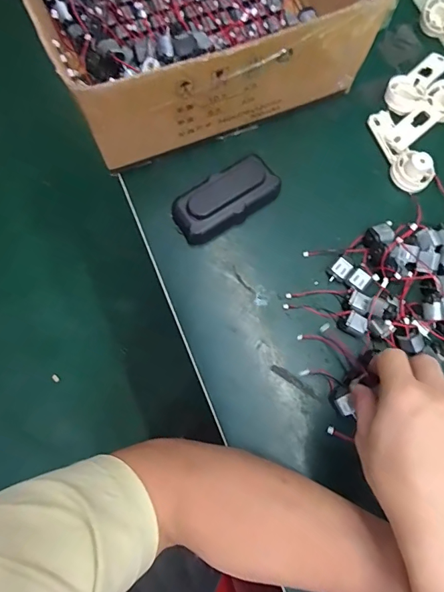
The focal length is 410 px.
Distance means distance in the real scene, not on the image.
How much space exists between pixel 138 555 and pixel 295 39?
15.71 inches

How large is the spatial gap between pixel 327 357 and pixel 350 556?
158 mm

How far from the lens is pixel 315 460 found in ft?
1.165

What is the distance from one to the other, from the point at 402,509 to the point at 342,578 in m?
0.080

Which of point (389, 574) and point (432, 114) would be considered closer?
point (389, 574)

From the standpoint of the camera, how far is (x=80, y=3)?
43.2 cm

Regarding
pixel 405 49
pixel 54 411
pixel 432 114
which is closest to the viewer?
pixel 432 114

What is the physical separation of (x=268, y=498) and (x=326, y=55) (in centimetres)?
38.0

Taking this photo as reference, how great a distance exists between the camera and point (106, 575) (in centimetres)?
25.0

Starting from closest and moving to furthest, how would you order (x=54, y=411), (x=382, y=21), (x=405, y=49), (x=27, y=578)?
(x=27, y=578), (x=382, y=21), (x=405, y=49), (x=54, y=411)

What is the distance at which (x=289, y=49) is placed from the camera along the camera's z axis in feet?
1.114

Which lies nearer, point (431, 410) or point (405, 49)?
point (431, 410)

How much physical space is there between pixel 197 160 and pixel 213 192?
46 mm

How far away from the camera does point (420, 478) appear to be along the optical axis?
0.789 feet

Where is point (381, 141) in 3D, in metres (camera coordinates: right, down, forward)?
(0.169, -0.164, 0.436)

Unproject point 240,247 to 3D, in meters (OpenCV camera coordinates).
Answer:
(0.018, -0.048, 0.409)

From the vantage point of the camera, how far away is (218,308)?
0.392 meters

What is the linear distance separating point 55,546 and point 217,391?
0.174 metres

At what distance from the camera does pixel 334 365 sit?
0.379m

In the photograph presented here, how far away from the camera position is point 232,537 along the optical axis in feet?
0.951

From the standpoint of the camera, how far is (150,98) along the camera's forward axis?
334 millimetres

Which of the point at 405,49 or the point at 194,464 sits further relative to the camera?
the point at 405,49

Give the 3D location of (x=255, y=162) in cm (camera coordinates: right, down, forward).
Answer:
(3.3, -13.4, 41.2)
